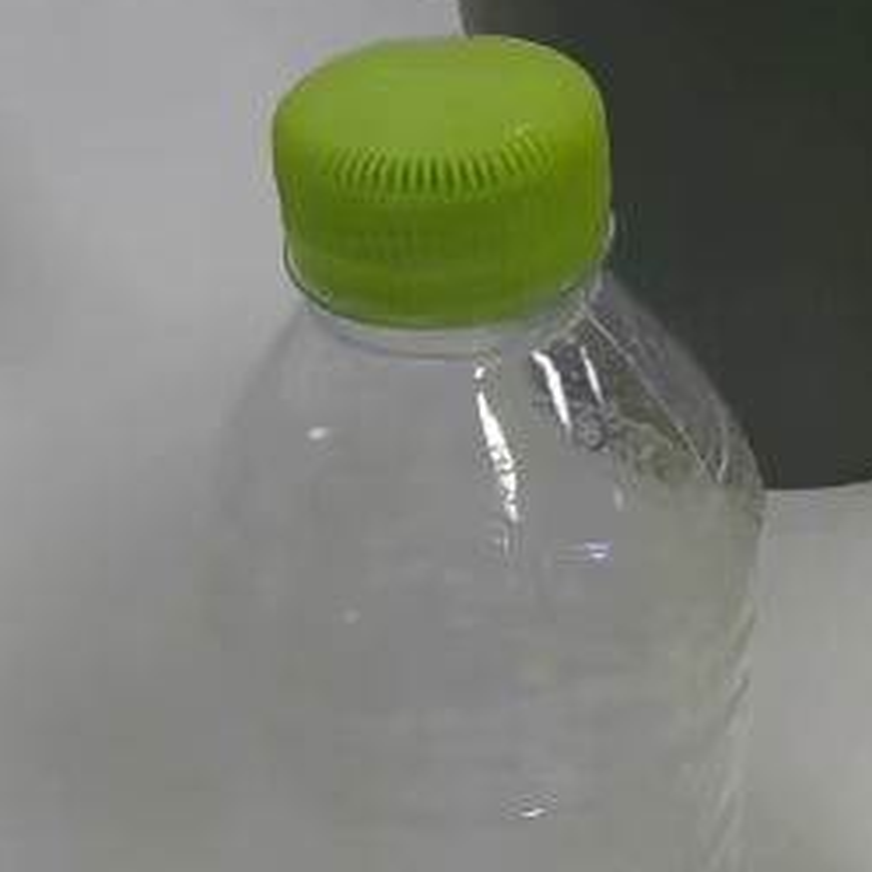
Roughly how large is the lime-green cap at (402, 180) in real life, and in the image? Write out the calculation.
True span ≈ 3.0 cm
Edges: (278, 180), (607, 180)
Apparent span = 607 - 278 = 329 px
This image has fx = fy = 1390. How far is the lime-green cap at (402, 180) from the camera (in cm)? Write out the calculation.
Distance = focal length × true span / apparent span = 1390 × 3.0 / 329 = 12.7 cm
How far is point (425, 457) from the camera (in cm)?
13.1
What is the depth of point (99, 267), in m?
0.516
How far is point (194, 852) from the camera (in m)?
0.318
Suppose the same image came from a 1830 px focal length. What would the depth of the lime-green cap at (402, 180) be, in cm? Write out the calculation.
Distance = focal length × true span / apparent span = 1830 × 3.0 / 329 = 16.7 cm
